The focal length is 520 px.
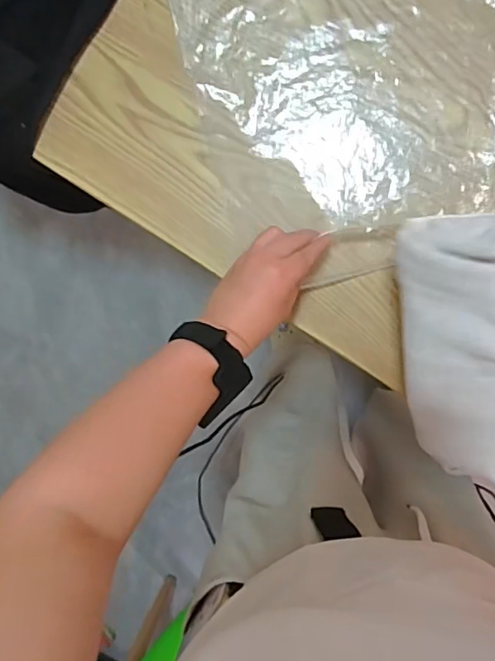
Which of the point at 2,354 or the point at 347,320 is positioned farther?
the point at 2,354

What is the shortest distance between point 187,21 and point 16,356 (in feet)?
3.564

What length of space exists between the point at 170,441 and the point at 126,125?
0.342 metres

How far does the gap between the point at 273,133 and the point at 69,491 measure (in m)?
0.386

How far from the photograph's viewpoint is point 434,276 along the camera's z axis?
1.164ft

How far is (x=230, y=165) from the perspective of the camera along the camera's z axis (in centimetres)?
54.6

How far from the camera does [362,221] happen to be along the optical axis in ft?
1.736

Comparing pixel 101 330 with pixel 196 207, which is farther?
pixel 101 330

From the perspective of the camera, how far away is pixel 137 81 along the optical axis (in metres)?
0.551

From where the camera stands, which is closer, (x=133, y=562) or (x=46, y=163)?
(x=46, y=163)

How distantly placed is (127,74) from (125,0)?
69 millimetres

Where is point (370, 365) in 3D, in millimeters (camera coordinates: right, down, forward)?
(138, 39, 553)

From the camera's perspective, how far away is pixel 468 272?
0.329 meters

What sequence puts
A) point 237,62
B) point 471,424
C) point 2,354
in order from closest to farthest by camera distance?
point 471,424 < point 237,62 < point 2,354

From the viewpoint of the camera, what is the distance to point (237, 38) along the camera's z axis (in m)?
0.528

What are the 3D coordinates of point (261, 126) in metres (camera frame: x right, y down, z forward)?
(0.018, -0.209, 0.535)

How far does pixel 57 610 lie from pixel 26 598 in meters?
0.016

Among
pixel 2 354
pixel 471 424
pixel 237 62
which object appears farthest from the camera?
pixel 2 354

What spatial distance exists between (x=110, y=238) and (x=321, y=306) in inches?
35.31

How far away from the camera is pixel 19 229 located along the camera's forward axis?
4.460ft

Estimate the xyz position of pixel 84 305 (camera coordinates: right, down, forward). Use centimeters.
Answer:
(-39.2, -6.3, 138.2)

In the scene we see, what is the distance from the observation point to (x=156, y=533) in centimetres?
143.5

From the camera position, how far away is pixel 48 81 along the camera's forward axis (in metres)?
0.552
